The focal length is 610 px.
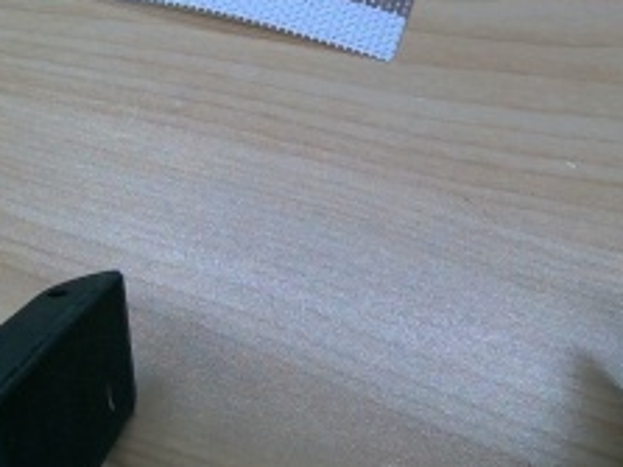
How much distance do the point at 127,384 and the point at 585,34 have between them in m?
0.13

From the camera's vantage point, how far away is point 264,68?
141 millimetres

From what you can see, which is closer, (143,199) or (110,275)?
(110,275)

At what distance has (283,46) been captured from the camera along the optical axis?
14.4 cm

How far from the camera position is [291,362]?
0.346ft

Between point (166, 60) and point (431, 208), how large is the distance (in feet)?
0.23

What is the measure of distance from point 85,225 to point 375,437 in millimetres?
69

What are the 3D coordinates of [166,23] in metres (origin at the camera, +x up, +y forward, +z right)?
(0.050, 0.149, -0.035)

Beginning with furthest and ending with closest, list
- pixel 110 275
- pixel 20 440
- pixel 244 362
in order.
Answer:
pixel 244 362 > pixel 110 275 > pixel 20 440

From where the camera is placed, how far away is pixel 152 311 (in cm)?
11.1

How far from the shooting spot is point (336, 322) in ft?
0.36

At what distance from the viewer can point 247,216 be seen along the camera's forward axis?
4.75 inches

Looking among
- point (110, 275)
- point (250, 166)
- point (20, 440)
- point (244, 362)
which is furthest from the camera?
point (250, 166)

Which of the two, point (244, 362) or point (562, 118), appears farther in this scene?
point (562, 118)

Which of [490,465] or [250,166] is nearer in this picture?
[490,465]

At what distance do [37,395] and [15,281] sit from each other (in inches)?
2.27

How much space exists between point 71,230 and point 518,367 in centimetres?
8.8

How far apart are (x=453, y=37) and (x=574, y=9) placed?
3.2 cm

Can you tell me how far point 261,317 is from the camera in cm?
11.0

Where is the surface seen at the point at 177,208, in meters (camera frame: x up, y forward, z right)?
(0.005, 0.122, -0.027)

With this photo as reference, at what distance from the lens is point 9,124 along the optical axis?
134mm

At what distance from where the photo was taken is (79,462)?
0.238 feet

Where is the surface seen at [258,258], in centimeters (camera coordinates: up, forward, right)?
(-0.5, 11.6, -1.0)
